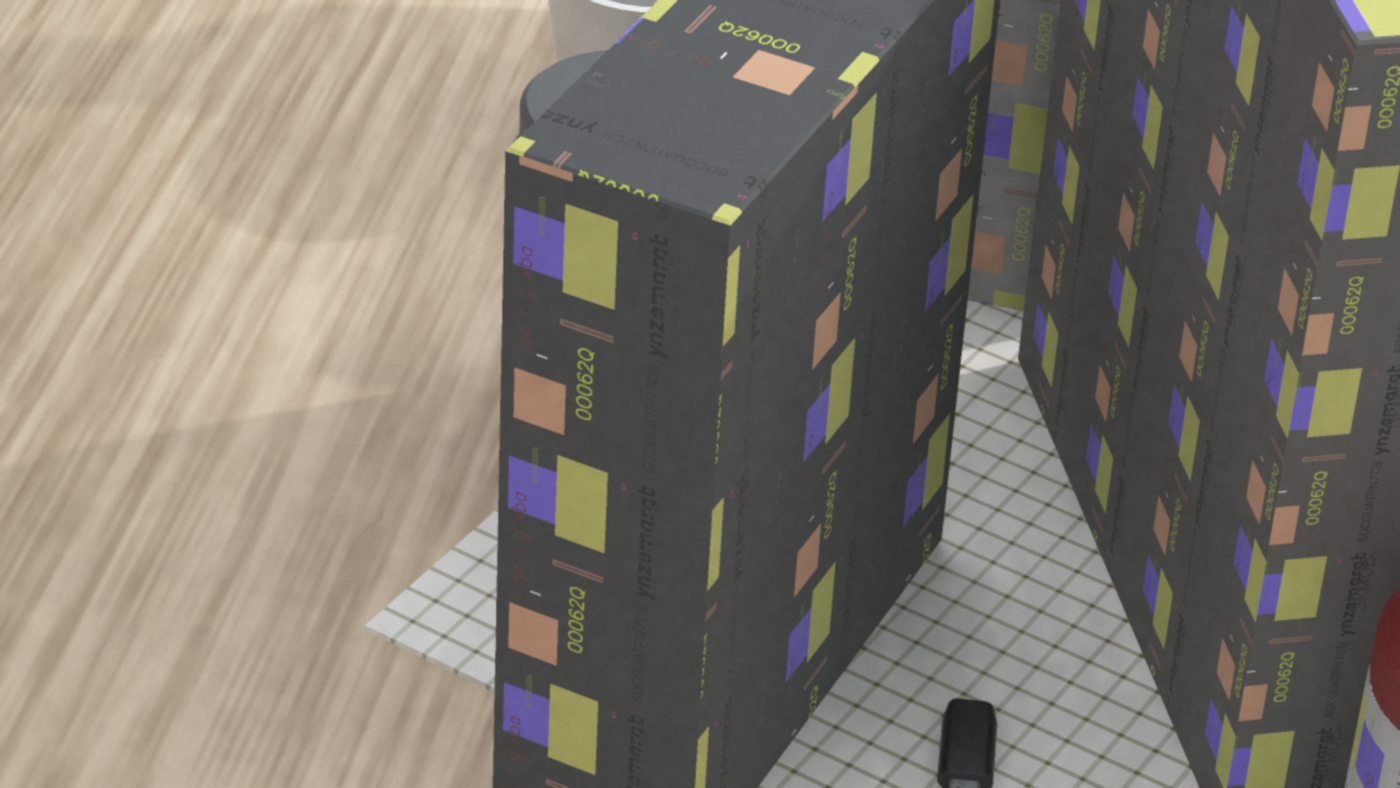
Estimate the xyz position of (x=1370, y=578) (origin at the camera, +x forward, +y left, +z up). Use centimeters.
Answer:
(101.7, -17.2, -4.7)

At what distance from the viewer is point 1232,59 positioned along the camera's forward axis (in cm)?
100.1

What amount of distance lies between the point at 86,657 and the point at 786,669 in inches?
7.83

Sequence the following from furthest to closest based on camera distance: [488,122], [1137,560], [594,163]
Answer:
[488,122] > [1137,560] > [594,163]

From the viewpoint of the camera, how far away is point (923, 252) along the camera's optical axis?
1.05 meters

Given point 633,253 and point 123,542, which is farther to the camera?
point 123,542

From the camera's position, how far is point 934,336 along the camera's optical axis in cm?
108.7

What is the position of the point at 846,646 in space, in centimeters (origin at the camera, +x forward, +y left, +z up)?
(110.5, -4.1, -7.0)

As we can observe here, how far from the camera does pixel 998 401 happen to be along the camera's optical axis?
3.980 ft

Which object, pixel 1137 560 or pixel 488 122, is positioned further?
pixel 488 122

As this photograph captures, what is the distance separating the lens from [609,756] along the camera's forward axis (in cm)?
103.0

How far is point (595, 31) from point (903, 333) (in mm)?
234

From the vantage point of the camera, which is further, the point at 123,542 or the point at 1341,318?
the point at 123,542

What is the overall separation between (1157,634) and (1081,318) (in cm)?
10.3

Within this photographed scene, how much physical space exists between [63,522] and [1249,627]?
1.151 feet

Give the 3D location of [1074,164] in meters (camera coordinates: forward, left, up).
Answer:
(1.150, -0.109, 0.067)

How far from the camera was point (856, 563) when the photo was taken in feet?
3.57

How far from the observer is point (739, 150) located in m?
0.94

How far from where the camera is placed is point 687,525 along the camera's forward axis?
3.188 feet

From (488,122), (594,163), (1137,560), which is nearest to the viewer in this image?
(594,163)

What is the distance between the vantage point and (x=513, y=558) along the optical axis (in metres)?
1.01

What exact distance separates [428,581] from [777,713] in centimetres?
12.4

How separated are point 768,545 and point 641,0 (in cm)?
34.6
